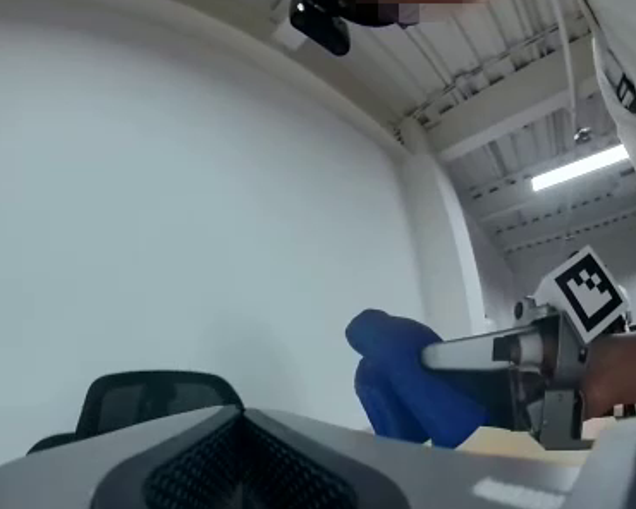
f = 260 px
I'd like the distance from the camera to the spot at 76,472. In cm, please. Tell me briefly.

Estimated at 3.4 centimeters.

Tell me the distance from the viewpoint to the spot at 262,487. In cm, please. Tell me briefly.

8.0 centimeters.

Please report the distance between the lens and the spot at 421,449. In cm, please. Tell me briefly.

7.0 centimeters, roughly.

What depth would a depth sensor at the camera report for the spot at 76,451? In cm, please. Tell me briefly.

I'd estimate 4.1 centimeters.

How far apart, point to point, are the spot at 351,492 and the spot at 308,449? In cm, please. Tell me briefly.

roughly 2.2 centimeters

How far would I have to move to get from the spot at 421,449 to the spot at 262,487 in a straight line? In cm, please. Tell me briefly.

My estimate is 6.6 centimeters.

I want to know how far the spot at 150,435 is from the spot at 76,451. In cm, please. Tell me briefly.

Best guess: 2.5 centimeters.

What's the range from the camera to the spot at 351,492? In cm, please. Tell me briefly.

The depth is 5.2 centimeters.

